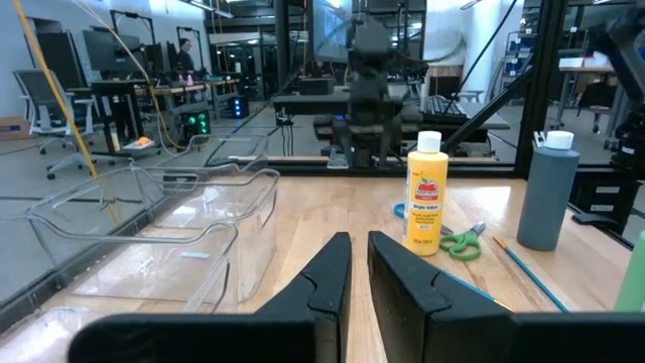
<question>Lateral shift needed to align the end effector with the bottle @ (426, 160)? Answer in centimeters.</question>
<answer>Right by 11.0 cm</answer>
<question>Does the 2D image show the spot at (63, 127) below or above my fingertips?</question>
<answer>Above</answer>
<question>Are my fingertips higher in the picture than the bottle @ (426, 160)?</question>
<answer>No</answer>
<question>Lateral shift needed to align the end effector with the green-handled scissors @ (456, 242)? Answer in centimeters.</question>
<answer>Right by 17.9 cm</answer>
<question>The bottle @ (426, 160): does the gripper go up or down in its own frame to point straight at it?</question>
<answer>Down</answer>
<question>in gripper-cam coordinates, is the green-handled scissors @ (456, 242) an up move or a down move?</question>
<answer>Down</answer>
